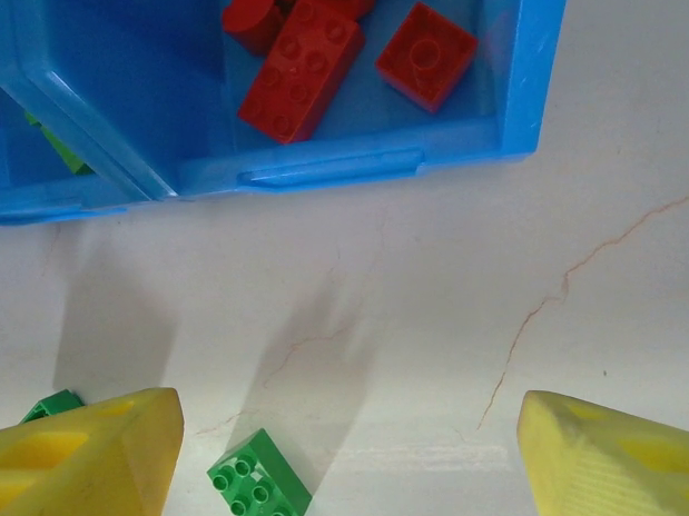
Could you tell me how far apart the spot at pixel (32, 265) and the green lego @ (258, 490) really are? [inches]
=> Around 8 inches.
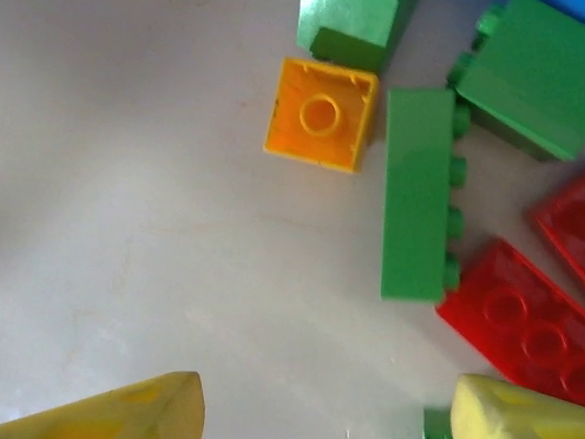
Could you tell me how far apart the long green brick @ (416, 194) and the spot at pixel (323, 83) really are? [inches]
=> Around 2 inches.
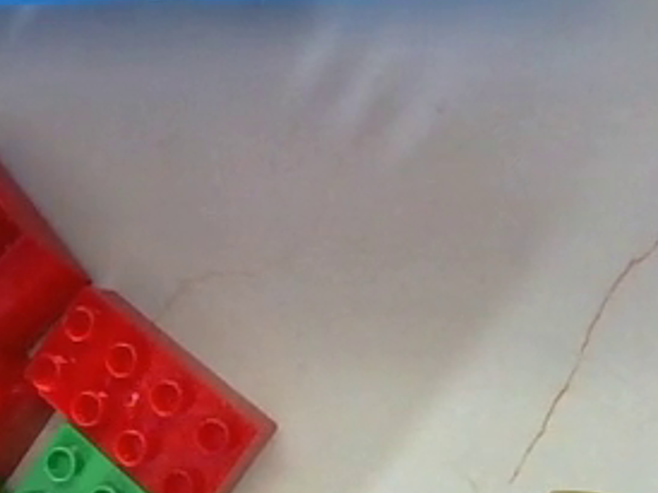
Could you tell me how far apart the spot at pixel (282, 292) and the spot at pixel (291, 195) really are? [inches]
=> Around 1 inch.
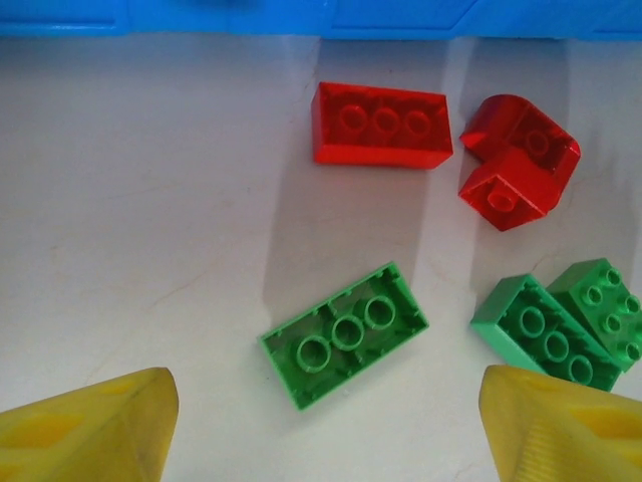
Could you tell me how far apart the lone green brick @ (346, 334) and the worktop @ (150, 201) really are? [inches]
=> Around 4 inches.
